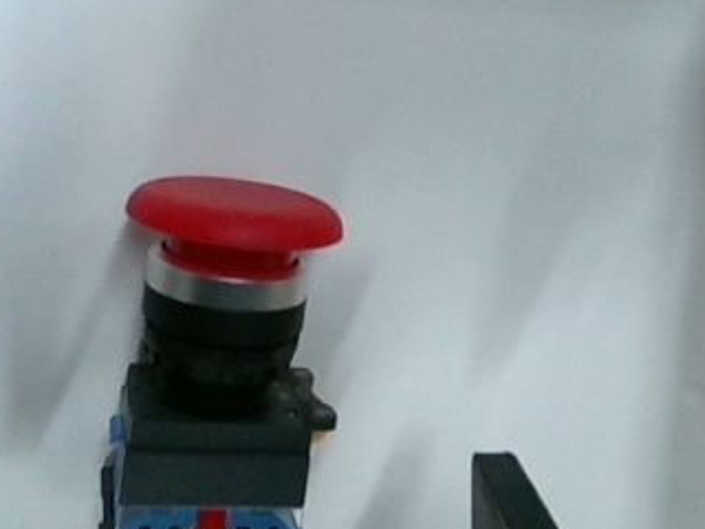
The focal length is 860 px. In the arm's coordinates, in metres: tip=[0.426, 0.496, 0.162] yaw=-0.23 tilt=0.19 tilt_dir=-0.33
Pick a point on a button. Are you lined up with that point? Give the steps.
Button: at (219, 400)
Where the gripper would land: (219, 470)
Gap right in the image ≈ 0.000 m
Gap up in the image ≈ 0.016 m
Image right, in the arm's axes = (cos(yaw), sin(yaw)) = (cos(-0.23), sin(-0.23)) = (0.974, -0.228)
Image up, in the arm's axes = (-sin(yaw), cos(yaw)) = (0.228, 0.974)
Move = gap right * image right + gap up * image up = 0.000 * (0.974, -0.228) + 0.016 * (0.228, 0.974) = (0.004, 0.016) m
New position = tip + move = (0.426, 0.496) + (0.004, 0.016) = (0.430, 0.512) m
Distance to move = sqrt(0.004^2 + 0.016^2) = 0.016 m
Lined up (within 0.02 m)? 0.016 < 0.02, so yes
